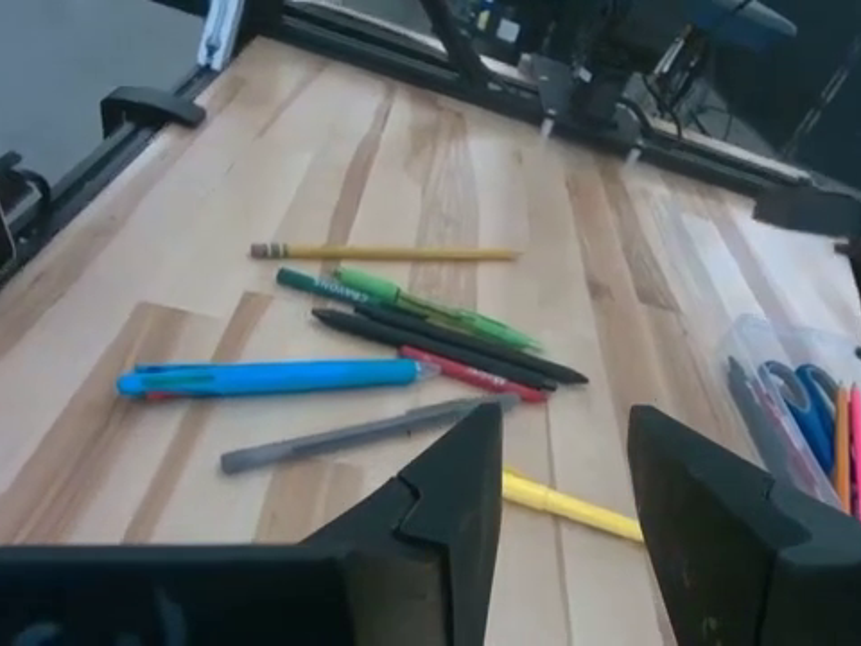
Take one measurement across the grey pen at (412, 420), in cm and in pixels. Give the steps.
Physical span ≈ 15.2 cm
Endpoints: (220, 466), (517, 396)
Span in pixels = √((517 − 220)² + (466 − 396)²) = 305 px
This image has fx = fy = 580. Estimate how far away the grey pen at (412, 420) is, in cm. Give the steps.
Distance = focal length × physical span ÷ span in pixels = 580 × 15.2 ÷ 305 = 28.9 cm
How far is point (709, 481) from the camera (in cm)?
7.4
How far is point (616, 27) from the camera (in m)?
0.584
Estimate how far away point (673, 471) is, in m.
0.084
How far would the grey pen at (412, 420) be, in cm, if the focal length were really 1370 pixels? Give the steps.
Distance = focal length × physical span ÷ span in pixels = 1370 × 15.2 ÷ 305 = 68.3 cm
